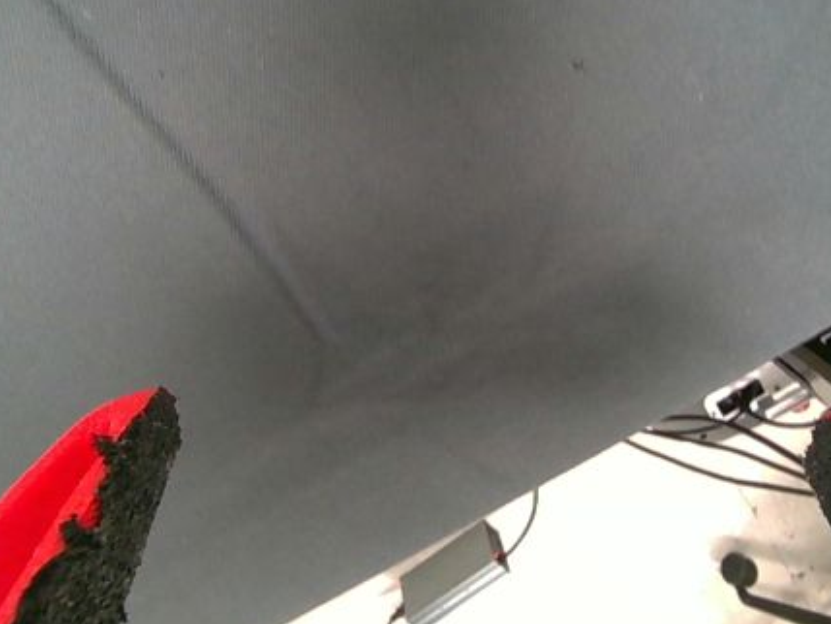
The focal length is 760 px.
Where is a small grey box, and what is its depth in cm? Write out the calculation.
Pixel: (436, 584)
Endpoints: (405, 608), (501, 540)
Apparent span = √((501 - 405)² + (608 - 540)²) = 118 px
Actual span ≈ 22.2 cm
Depth = focal length × actual span / apparent span = 760 × 22.2 / 118 = 143.0 cm
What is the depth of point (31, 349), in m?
0.15
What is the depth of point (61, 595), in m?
0.07
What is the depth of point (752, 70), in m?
0.14
